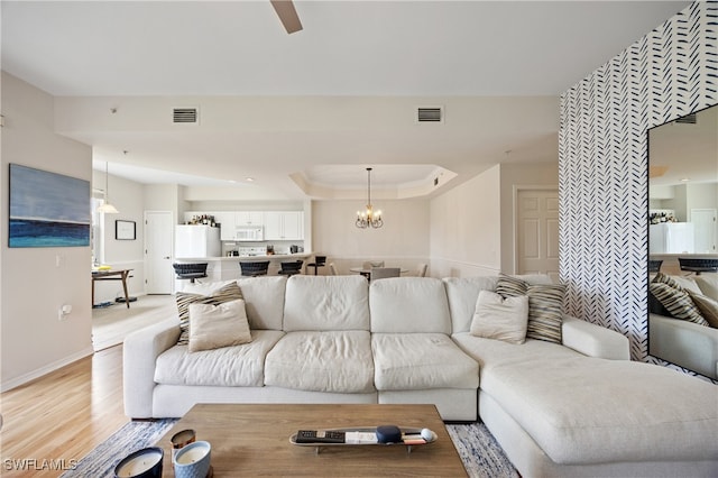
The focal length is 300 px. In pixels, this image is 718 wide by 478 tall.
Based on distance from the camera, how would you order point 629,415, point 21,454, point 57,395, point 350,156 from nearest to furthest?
point 629,415 → point 21,454 → point 57,395 → point 350,156

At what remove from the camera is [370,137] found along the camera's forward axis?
10.7 ft

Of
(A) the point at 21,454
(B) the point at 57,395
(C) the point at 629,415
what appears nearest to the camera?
(C) the point at 629,415

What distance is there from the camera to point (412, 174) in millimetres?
6648

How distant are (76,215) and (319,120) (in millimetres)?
2782

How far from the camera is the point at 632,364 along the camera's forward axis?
1798 mm

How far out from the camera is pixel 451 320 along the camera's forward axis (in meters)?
2.60

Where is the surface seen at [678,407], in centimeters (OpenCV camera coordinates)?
(143, 76, 133)

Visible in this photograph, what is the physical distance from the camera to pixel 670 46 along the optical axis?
2.01m

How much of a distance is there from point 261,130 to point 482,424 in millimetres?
3143

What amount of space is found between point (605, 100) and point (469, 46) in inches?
51.5

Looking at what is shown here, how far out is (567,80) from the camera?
277 cm

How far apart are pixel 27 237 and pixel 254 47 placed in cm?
269

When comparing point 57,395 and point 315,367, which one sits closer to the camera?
point 315,367

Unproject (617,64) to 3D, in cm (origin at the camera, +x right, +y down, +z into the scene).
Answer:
(209, -141, 240)

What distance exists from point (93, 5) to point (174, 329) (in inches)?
86.9

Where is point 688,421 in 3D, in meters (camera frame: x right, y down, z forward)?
(1.43, 0.79, 1.29)

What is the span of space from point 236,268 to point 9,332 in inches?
117

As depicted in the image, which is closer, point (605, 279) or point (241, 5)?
point (241, 5)

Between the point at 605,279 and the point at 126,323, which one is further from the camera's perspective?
the point at 126,323

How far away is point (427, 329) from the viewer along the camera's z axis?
2535 millimetres

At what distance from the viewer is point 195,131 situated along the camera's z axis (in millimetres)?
3029

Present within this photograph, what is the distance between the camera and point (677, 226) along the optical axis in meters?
2.00
